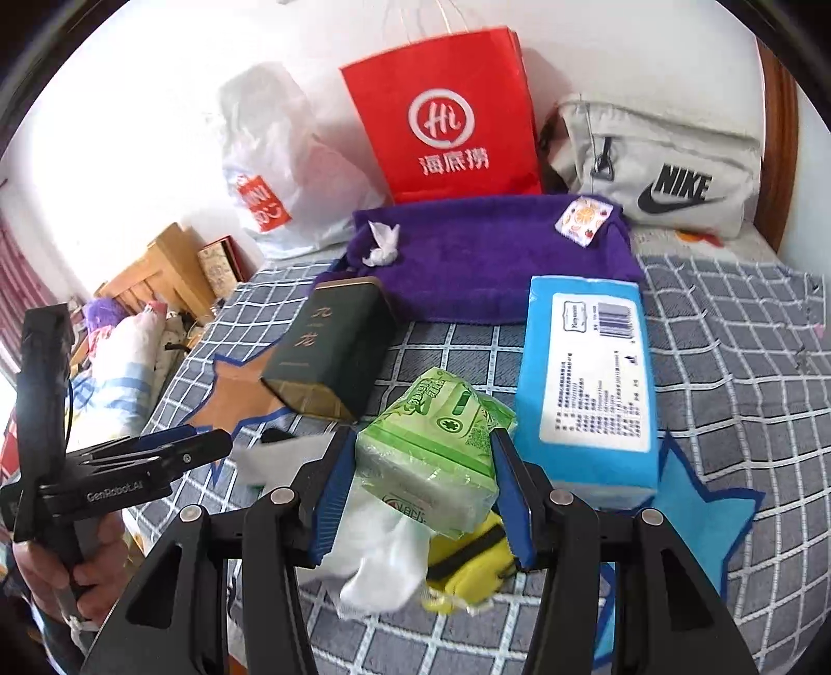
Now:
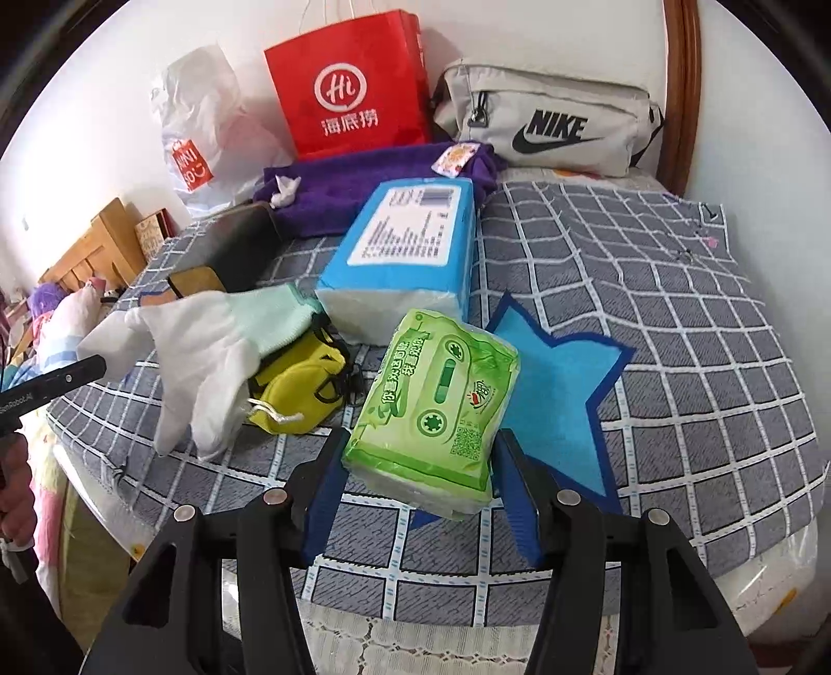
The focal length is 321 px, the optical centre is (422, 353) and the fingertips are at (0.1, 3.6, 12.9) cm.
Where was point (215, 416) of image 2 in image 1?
[383, 603]
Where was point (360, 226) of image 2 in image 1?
[540, 370]
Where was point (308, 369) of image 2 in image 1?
[499, 559]
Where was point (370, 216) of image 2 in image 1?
[546, 350]
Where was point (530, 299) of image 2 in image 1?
[687, 438]
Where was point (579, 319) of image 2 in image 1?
[731, 471]
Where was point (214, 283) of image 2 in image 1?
[336, 407]
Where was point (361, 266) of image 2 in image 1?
[557, 446]
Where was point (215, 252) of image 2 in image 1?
[329, 363]
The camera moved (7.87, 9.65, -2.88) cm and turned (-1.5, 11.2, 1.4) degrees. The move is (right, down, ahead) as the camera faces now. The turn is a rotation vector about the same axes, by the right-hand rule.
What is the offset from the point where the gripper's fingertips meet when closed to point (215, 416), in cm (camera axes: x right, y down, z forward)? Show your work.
In image 1: (383, 603)
Lens distortion: too large to triangulate
Depth by eye: about 15.9 cm
Right of the camera: about -12.3 cm
Down from the camera: about 3.7 cm
From the fingertips = (right, down, depth) - fingertips = (-12.3, 3.7, 15.9) - (0.1, 3.6, 12.9) = (-12.4, 0.1, 3.0) cm
Between the fingers? no
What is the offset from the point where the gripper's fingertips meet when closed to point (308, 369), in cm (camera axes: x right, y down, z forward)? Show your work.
In image 1: (499, 559)
Lens distortion: too large to triangulate
Depth by eye: about 17.9 cm
Right of the camera: about -6.7 cm
Down from the camera: about 0.9 cm
From the fingertips = (right, down, depth) - fingertips = (-6.7, 0.9, 17.9) - (0.1, 3.6, 12.9) = (-6.8, -2.7, 5.0) cm
Between the fingers? no
